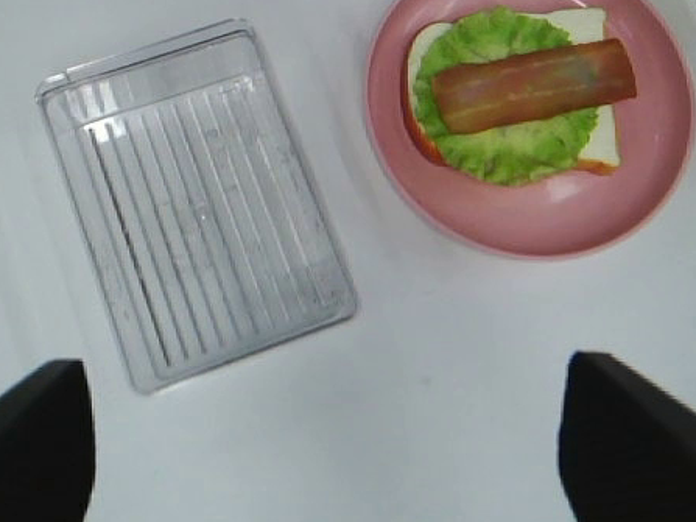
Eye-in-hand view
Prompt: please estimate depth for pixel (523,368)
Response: 47.9cm

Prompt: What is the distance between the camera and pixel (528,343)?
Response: 48.2cm

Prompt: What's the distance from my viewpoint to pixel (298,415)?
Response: 46.4cm

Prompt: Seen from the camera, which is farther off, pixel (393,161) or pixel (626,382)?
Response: Pixel (393,161)

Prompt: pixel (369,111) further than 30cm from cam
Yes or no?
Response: Yes

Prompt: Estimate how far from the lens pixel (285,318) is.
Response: 47.2cm

